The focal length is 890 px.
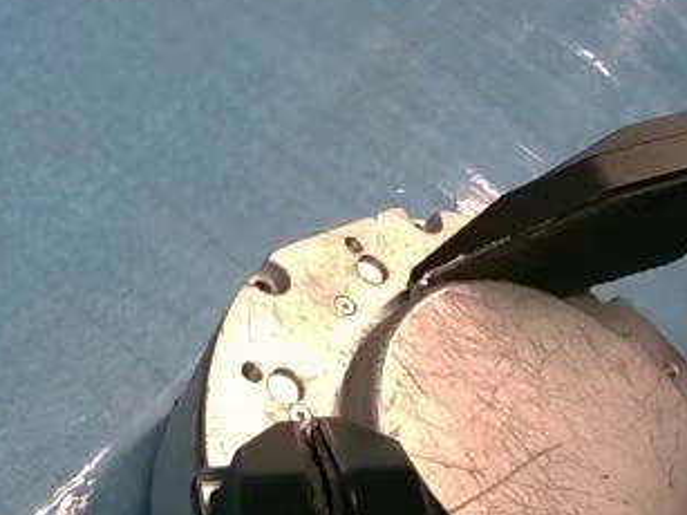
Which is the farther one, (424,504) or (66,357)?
(66,357)

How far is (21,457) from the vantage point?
0.454 ft

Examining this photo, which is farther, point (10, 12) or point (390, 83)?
point (390, 83)

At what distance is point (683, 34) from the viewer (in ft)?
1.107

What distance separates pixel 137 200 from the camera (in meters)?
0.178

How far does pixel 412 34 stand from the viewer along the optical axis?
0.865ft

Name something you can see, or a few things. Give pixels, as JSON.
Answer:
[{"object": "motor housing", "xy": [182, 480]}]

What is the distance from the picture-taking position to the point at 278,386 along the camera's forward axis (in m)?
0.112

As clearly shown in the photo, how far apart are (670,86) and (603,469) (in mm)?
220

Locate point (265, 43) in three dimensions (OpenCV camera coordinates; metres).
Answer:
(-0.020, -0.054, 0.229)

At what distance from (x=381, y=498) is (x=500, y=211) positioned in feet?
0.218

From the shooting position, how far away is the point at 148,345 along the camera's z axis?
0.530 feet

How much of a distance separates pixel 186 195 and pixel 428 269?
2.74 inches

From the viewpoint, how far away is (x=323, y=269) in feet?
0.414

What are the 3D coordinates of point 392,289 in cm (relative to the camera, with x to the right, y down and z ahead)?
(0.7, 0.5, 12.9)

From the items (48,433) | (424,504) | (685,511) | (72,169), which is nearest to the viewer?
(424,504)

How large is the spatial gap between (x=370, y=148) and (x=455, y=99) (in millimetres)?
42

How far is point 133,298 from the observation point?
0.166 metres
